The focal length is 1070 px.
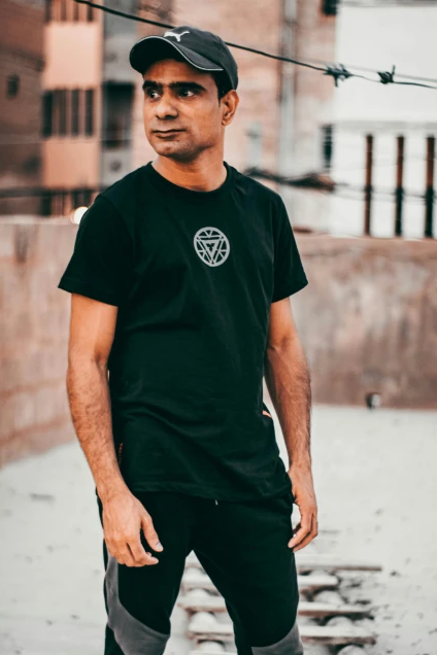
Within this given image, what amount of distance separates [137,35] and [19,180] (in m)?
5.33

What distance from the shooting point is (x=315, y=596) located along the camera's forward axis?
487cm

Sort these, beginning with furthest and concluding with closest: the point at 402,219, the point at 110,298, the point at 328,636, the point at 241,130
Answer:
the point at 241,130, the point at 402,219, the point at 328,636, the point at 110,298

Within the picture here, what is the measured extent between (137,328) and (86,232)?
254 millimetres

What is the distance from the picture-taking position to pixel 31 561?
5.75m

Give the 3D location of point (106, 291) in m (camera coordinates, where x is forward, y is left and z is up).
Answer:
(2.45, 0.26, 0.08)

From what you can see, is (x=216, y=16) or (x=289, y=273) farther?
(x=216, y=16)

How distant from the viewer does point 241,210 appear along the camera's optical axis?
2635 mm

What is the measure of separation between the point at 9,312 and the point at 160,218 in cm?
569

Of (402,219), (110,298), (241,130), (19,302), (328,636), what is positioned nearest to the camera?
(110,298)

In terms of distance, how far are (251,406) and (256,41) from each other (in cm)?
1903

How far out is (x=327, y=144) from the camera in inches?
848

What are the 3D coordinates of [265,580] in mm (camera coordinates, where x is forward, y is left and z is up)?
(2529, -112, -604)

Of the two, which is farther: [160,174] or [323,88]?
[323,88]

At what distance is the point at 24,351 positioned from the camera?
8.29 metres

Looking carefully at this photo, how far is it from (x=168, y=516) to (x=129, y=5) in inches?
1196

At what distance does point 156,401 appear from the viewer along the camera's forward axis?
8.15ft

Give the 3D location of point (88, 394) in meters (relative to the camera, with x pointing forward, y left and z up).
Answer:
(2.46, 0.30, -0.16)

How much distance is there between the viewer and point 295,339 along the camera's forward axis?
2.87m

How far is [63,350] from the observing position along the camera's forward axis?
9049 mm

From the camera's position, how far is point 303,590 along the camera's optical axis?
4950 mm

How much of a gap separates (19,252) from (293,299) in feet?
13.2

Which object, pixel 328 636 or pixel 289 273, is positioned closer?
pixel 289 273
